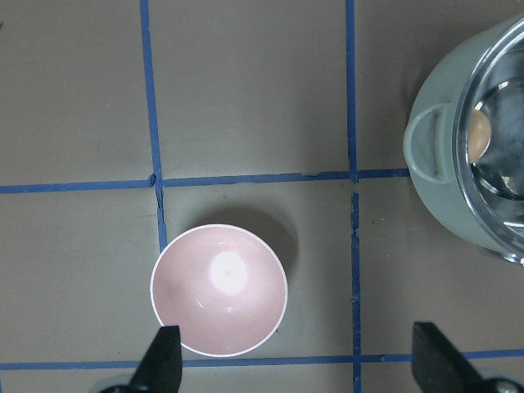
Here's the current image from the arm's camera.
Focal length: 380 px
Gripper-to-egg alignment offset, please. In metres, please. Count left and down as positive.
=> [-0.199, -0.094]
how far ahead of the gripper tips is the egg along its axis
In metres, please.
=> 0.229
